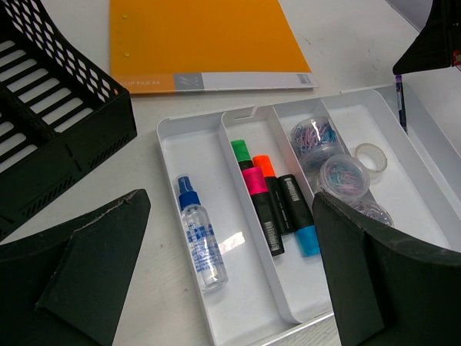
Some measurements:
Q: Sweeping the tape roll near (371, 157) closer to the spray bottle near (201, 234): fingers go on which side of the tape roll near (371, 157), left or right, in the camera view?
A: right
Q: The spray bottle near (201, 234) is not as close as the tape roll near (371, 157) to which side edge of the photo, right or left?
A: right
